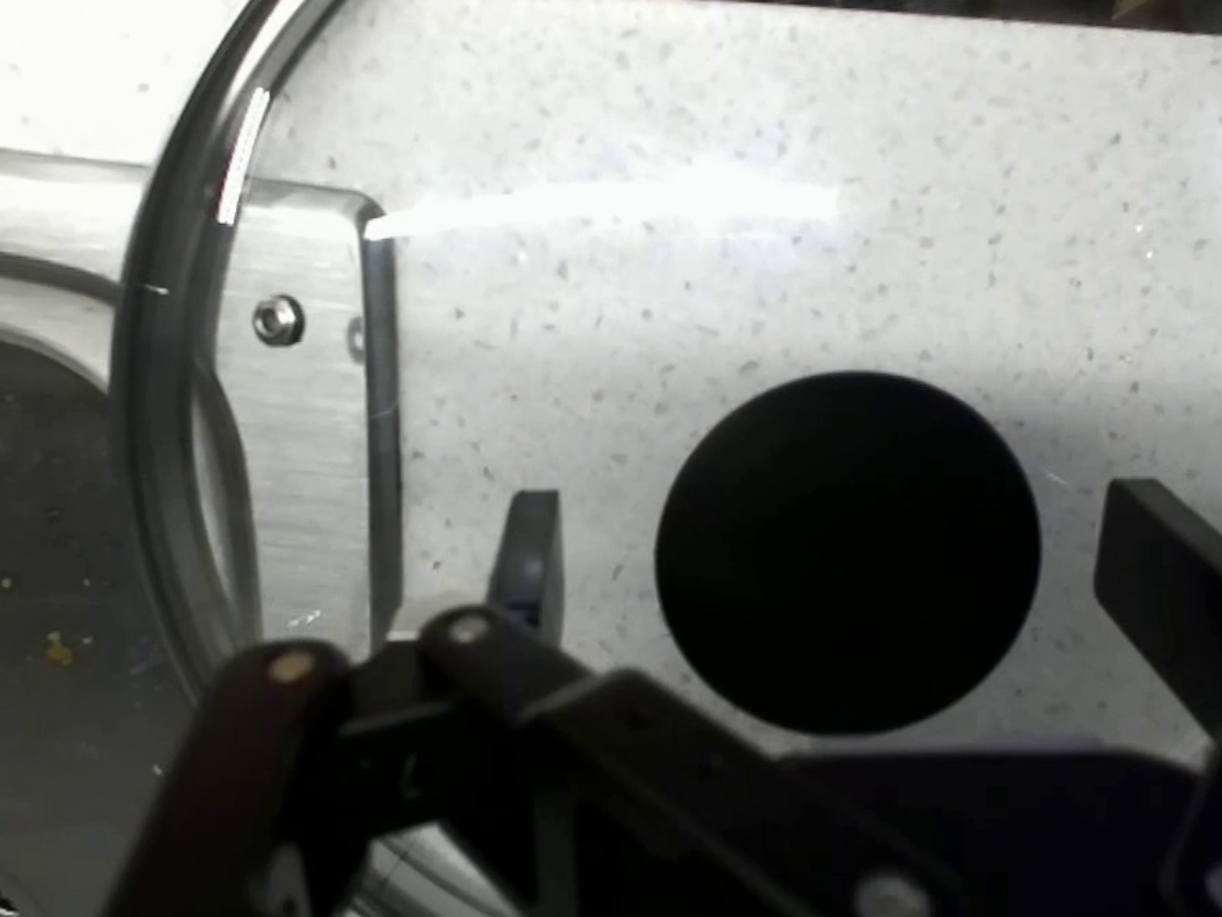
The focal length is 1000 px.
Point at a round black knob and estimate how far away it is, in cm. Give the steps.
Position in the image: (847, 552)
Endpoints: (655, 553), (1041, 553)
Apparent size = 1041 - 655 = 386 px
Actual size ≈ 5.7 cm
Distance = focal length · actual size / apparent size = 1000 · 5.7 / 386 = 14.8 cm
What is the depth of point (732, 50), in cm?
20.1
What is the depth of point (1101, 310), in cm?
20.8
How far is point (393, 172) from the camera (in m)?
0.21
